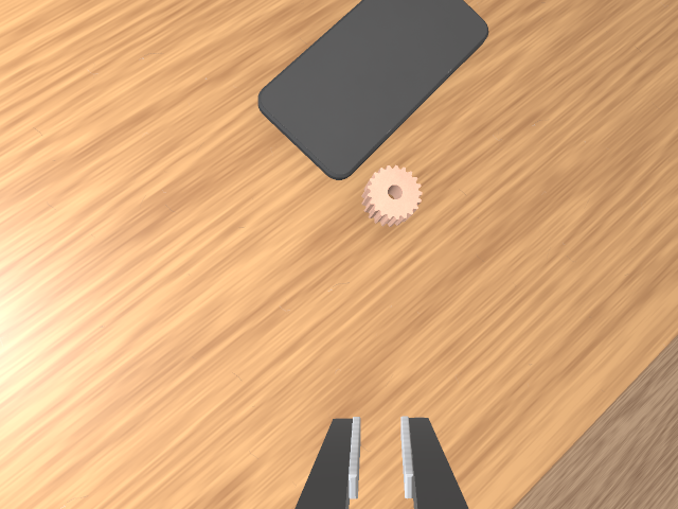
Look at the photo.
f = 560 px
(1) Pixel (127, 89) or pixel (661, 498): which one is farther away from the camera?
Solution: pixel (661, 498)
(2) Guess how far pixel (255, 120) is from the lens. Use millimeters. No need to be exact.
Solution: 357
(3) Tell me if the phone seen at (369, 77) is beyond 600mm from the camera.
Solution: No
(4) the depth at the gear seen at (397, 190)? Use millimeters. No need to be exact.
Solution: 346
(5) What depth would a depth sensor at the camera report for pixel (235, 389)? Use millimeters. No need to be exact.
Solution: 329
(6) Estimate, in the real 3D scene, the distance from pixel (235, 389) to the gear seen at (397, 190). Use millimeters. No need to be exact.
Solution: 153
(7) How far does the camera sit from pixel (412, 240)? Use millimeters. No need to be exact.
Solution: 357
